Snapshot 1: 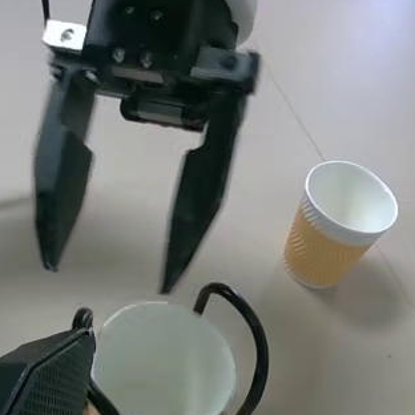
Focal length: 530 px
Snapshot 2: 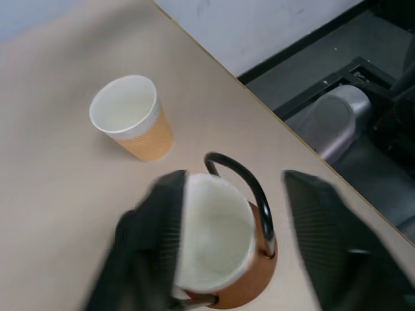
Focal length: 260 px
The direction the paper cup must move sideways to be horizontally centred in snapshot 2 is right.
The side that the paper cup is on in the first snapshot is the right.
